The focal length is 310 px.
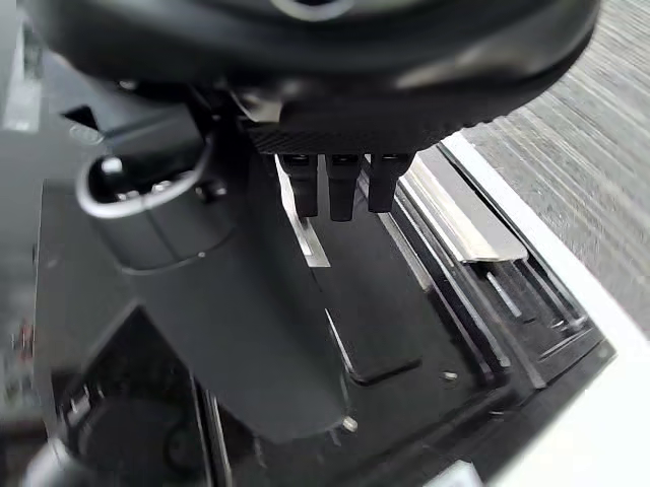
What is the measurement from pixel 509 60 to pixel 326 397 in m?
0.082

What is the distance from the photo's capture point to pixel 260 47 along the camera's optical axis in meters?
0.042

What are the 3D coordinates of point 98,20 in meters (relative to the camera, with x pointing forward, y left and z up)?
(0.039, 0.030, 0.030)

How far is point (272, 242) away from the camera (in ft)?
0.202

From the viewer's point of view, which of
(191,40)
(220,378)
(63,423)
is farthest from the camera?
(63,423)

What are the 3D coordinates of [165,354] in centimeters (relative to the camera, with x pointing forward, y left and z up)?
(14.5, 7.8, -5.1)

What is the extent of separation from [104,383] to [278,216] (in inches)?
5.43

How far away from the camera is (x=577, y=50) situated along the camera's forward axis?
0.049 meters

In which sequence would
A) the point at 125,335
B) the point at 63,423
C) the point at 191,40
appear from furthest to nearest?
1. the point at 125,335
2. the point at 63,423
3. the point at 191,40

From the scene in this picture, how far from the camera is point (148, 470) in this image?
0.117 metres

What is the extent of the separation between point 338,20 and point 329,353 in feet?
0.230

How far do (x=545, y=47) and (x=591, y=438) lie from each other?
0.281 metres

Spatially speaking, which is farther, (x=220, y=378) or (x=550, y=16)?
(x=220, y=378)

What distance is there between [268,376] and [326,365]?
16 millimetres

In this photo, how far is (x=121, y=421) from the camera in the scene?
0.401 ft

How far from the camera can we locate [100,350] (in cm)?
13.9

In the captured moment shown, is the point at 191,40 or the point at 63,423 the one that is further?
the point at 63,423

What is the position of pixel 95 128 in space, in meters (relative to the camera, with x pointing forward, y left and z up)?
(0.050, 0.039, 0.020)

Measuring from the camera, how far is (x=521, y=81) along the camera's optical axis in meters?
0.052

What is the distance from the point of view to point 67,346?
17.7 centimetres

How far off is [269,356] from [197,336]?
1.6cm

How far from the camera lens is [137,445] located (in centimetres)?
12.0

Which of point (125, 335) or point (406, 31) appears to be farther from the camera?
point (125, 335)
